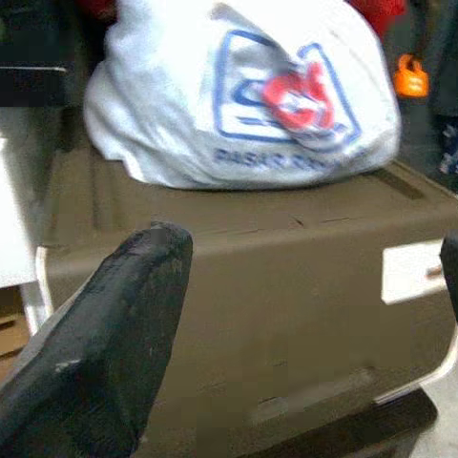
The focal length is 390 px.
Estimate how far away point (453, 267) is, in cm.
9.6
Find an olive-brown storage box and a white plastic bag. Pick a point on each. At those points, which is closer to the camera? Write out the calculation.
Olive-brown storage box: at (268, 314), depth ≈ 32.3 cm
White plastic bag: at (239, 94), depth ≈ 36.1 cm
Depths: 32.3 < 36.1
Answer: olive-brown storage box
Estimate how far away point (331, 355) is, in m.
0.37
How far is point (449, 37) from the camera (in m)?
0.82
